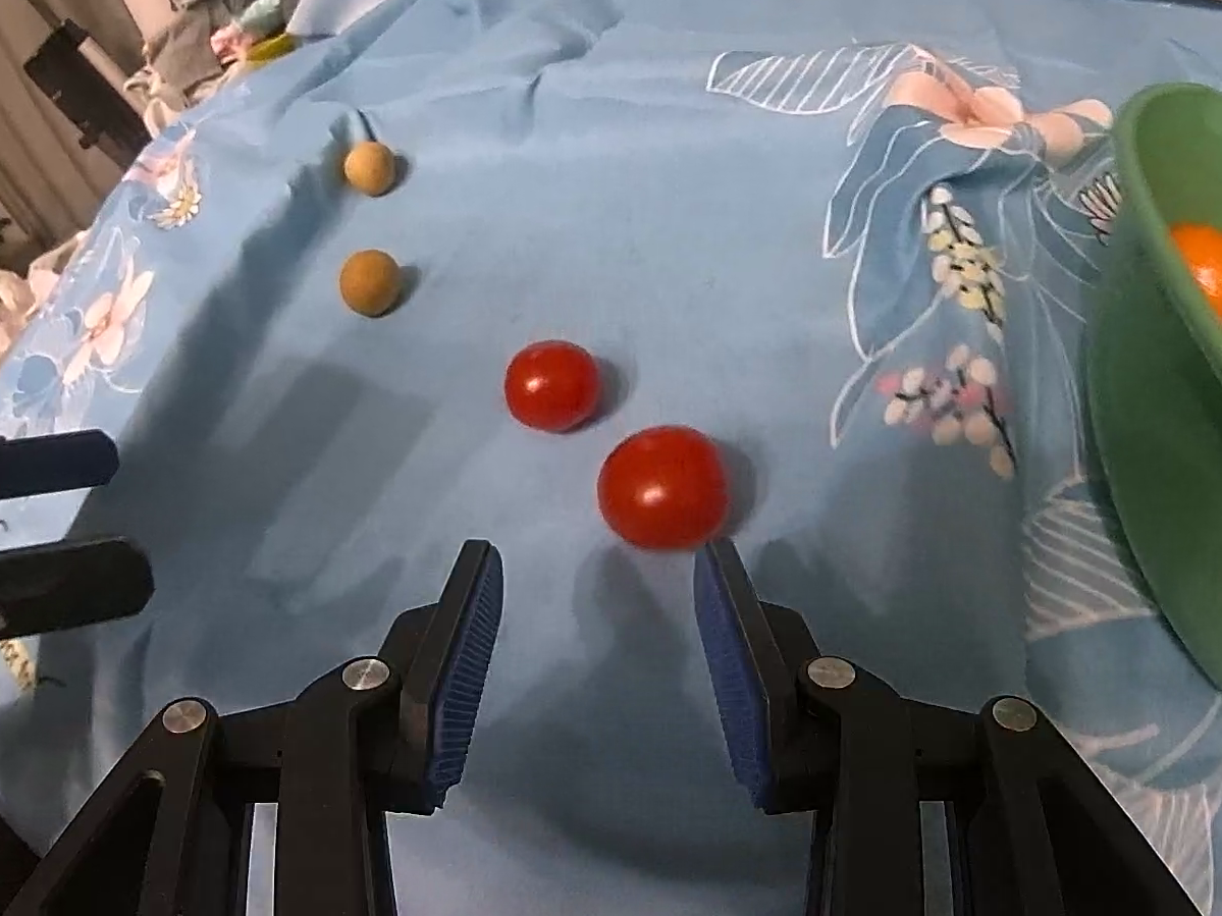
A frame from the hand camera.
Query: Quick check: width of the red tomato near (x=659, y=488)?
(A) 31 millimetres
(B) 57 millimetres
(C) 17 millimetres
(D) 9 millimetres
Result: (A) 31 millimetres
